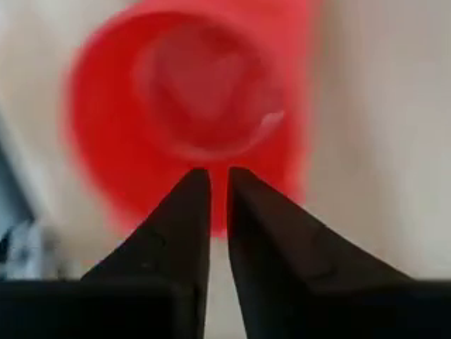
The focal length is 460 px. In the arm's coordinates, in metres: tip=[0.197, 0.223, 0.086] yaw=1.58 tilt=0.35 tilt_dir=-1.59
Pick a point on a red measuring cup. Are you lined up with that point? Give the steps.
Red measuring cup: at (188, 93)
Spot straight below the gripper: (274, 88)
Offset right in the picture ≈ -0.035 m
Offset up in the picture ≈ -0.006 m
Picture right, in the arm's axes = (cos(yaw), sin(yaw)) = (cos(1.58), sin(1.58)) = (-0.009, 1.000)
Picture up, in the arm's axes = (-sin(yaw), cos(yaw)) = (-1.000, -0.009)
Move = offset right × picture right + offset up × picture up = -0.035 × (-0.009, 1.000) + (-0.006) × (-1.000, -0.009) = (0.006, -0.035) m
Target = tip + move = (0.197, 0.223) + (0.006, -0.035) = (0.203, 0.188) m
Distance to move = √(0.006² + (-0.035)²) = 0.036 m
Lined up (within 0.02 m)? 0.036 ≥ 0.02, so no
